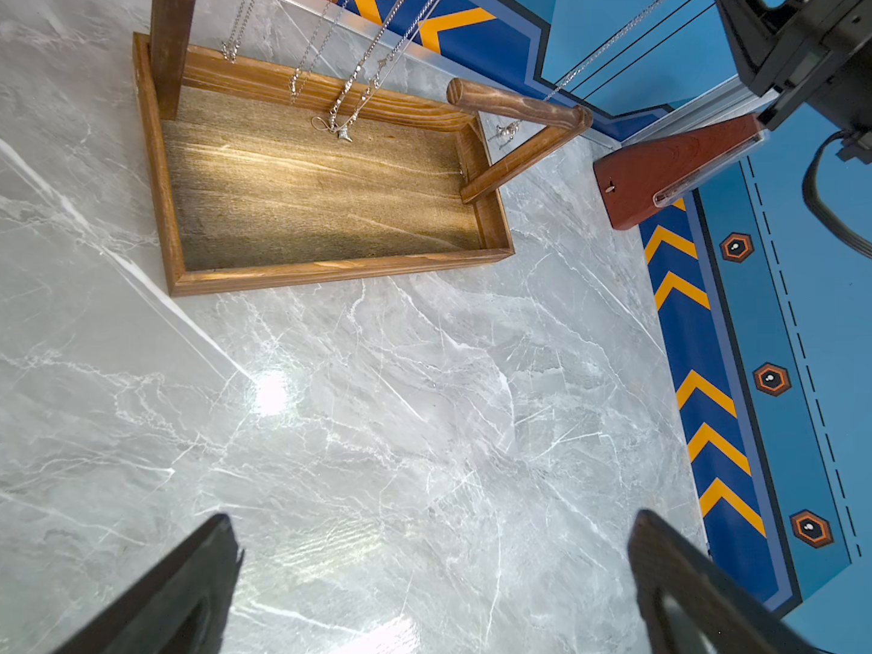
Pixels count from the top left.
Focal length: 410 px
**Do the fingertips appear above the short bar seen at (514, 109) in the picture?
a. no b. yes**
a.

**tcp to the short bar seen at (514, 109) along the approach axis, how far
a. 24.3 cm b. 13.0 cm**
a.

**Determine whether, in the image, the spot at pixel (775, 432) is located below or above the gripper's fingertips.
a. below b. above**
b.

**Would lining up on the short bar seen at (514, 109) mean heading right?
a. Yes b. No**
a.

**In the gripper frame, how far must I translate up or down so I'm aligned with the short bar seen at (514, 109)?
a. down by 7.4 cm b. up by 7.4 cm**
b.

